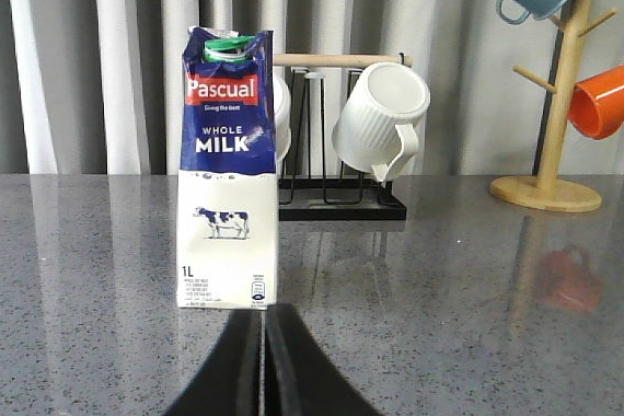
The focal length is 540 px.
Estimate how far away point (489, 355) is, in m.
0.36
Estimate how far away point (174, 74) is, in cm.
72.1
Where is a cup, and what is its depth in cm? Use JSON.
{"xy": [374, 137], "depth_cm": 55.6}
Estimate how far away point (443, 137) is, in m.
0.82
